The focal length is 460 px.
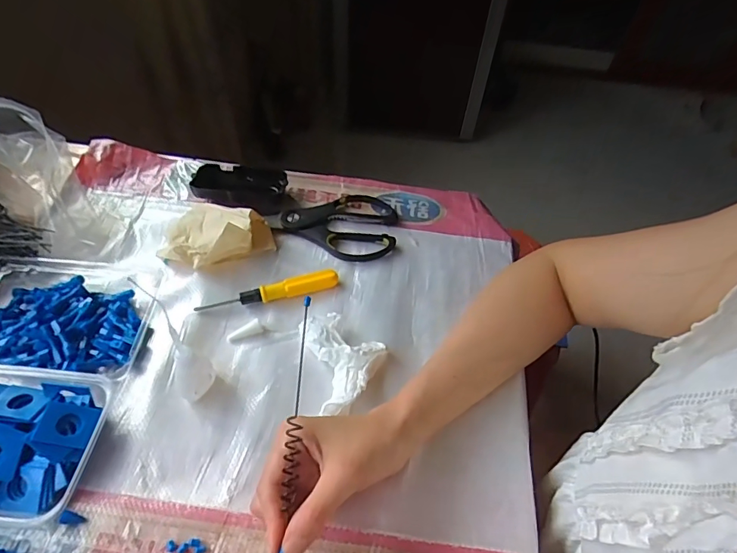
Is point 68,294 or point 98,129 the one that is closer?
point 68,294

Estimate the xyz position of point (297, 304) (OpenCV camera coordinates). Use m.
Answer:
(-0.073, 0.029, 0.480)

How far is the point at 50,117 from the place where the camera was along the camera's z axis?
1.49 metres

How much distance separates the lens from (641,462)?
0.985 ft

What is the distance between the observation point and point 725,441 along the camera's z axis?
0.826 feet

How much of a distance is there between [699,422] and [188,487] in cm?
36.0

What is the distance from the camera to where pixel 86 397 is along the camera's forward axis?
1.292 feet

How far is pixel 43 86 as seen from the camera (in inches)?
55.59

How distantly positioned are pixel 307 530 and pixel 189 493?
130 millimetres

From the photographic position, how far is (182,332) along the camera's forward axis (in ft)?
1.48

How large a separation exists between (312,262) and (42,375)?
0.27 meters

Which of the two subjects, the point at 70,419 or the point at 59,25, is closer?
the point at 70,419

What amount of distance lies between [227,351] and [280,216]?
0.17 m

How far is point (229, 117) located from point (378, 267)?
148.0 centimetres

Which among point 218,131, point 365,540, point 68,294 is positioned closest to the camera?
point 365,540

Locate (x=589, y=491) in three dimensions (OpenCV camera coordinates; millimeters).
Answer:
(165, 160, 346)

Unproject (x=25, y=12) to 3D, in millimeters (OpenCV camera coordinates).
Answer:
(-906, -699, 1226)

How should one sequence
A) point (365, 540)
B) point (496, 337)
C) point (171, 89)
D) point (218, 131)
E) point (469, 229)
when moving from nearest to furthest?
1. point (365, 540)
2. point (496, 337)
3. point (469, 229)
4. point (171, 89)
5. point (218, 131)

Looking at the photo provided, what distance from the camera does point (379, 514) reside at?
1.192 feet

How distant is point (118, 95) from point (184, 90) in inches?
8.08

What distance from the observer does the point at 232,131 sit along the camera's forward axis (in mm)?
1831

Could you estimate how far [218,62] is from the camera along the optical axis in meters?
1.53

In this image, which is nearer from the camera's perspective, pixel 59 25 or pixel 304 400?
pixel 304 400
